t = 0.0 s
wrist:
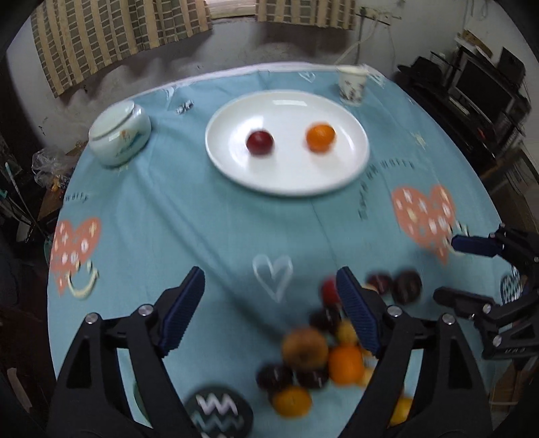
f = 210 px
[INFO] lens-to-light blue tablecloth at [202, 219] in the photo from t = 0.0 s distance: 25.1 centimetres.
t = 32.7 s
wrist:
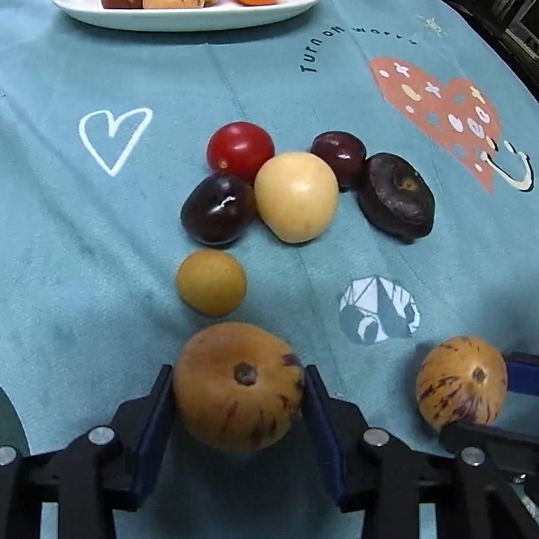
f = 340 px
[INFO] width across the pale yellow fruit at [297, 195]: 3.6 centimetres.
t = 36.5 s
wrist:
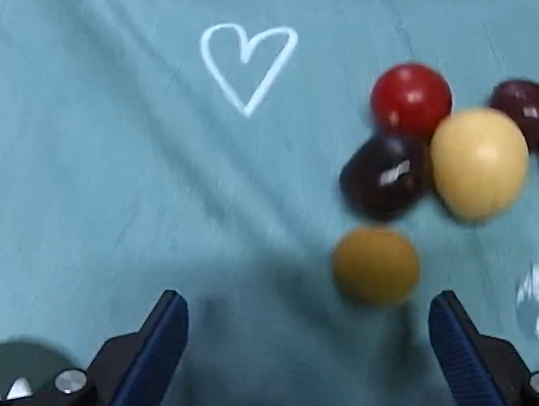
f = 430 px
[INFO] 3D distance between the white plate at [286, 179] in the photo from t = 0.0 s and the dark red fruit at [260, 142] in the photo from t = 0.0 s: 6.3 centimetres.
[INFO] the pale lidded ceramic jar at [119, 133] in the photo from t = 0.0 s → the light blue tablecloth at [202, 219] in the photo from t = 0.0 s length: 22.0 centimetres.
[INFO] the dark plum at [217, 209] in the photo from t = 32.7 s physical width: 2.7 centimetres.
